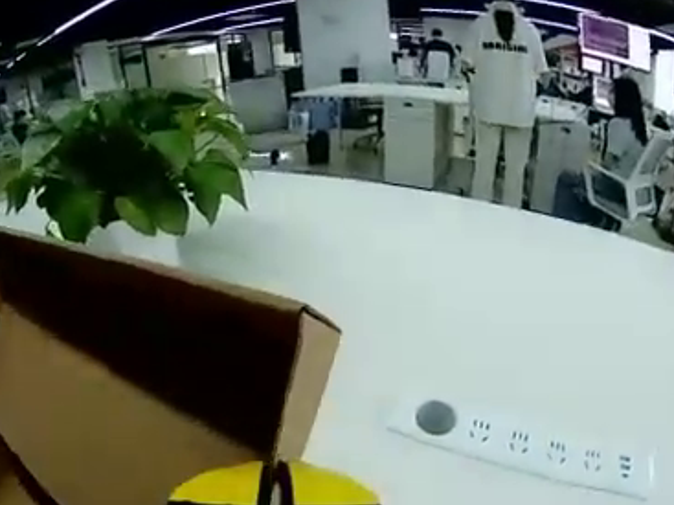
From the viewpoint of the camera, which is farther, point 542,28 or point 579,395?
point 542,28

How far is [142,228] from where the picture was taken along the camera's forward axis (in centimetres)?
40.5

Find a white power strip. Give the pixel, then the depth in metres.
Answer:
(520, 447), 0.297 metres

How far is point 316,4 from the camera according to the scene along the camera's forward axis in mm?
4522

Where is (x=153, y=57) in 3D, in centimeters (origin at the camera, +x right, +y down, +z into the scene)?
(-270.1, -311.8, 498.9)

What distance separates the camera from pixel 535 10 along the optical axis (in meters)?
4.54

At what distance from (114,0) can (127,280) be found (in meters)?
5.86

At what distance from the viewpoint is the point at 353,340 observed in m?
0.43

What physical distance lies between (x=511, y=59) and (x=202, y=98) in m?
2.25

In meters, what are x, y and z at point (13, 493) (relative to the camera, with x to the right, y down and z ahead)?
(-0.294, 0.225, 0.213)

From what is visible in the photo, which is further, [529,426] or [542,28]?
[542,28]

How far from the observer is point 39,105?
14.646 feet

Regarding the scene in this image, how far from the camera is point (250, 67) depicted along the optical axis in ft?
17.84

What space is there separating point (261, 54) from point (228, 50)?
539mm

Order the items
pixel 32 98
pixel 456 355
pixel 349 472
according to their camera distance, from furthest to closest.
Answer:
pixel 32 98 > pixel 456 355 > pixel 349 472

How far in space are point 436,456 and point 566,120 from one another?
273.7cm

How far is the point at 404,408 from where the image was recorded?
13.66 inches

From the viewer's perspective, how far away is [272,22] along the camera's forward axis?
16.903 feet
